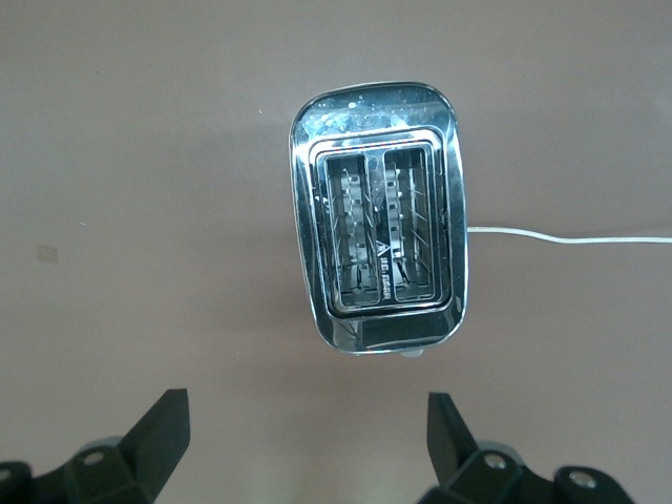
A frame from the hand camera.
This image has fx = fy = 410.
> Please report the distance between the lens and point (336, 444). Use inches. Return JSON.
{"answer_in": 24.7}
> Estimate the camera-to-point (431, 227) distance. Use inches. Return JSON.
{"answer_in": 14.7}
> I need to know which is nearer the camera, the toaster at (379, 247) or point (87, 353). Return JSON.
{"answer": "toaster at (379, 247)"}
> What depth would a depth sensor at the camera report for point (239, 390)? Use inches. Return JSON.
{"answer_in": 24.1}
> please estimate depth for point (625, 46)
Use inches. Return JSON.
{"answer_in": 19.6}
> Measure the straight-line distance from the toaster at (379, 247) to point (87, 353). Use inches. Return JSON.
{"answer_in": 19.6}
